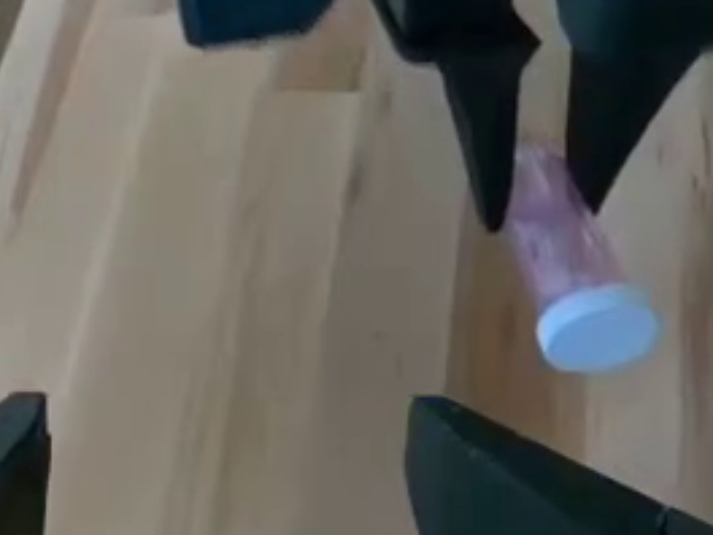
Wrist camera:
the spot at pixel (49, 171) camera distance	366 mm
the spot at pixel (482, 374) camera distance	310 mm
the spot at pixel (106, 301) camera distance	334 mm
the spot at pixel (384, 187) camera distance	347 mm
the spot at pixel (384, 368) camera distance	313 mm
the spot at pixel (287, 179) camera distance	353 mm
